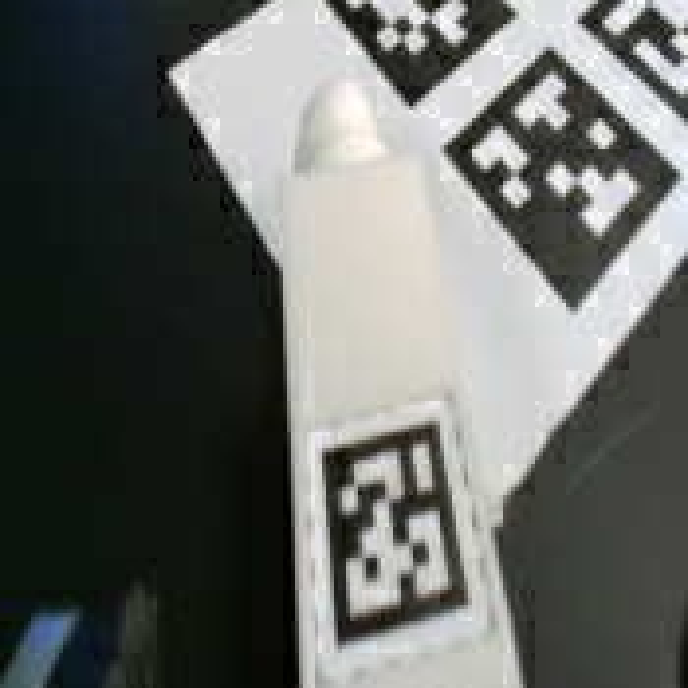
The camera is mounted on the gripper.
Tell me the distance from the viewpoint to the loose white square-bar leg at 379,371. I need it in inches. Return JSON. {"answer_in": 4.3}
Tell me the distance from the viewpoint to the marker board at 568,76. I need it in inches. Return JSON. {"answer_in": 7.5}
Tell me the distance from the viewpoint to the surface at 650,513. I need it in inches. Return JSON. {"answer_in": 5.0}
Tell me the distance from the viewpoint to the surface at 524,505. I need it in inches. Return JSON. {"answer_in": 5.1}
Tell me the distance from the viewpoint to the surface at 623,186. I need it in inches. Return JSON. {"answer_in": 6.6}
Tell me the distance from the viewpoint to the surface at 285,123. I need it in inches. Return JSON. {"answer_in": 7.4}
